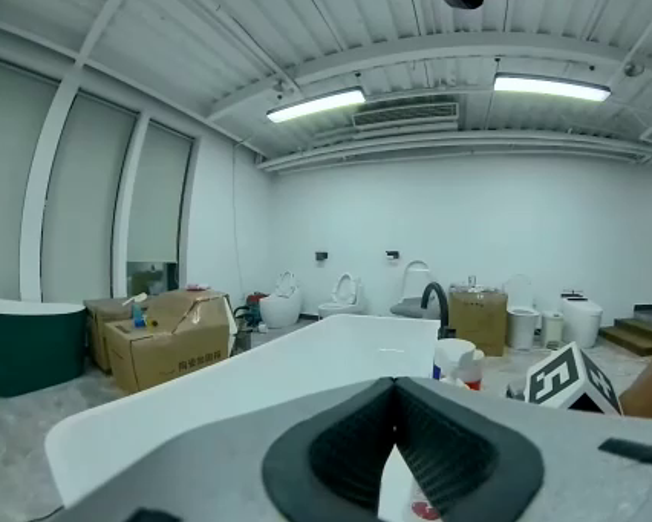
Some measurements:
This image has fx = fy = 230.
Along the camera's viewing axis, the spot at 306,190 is 400cm out.
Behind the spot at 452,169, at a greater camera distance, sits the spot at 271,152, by 113cm.
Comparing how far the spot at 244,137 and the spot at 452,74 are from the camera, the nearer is the spot at 452,74.
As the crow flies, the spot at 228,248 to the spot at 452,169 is 354cm.
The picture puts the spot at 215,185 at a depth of 337cm.
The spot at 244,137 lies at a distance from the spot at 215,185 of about 89cm.
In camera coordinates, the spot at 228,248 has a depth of 361cm.
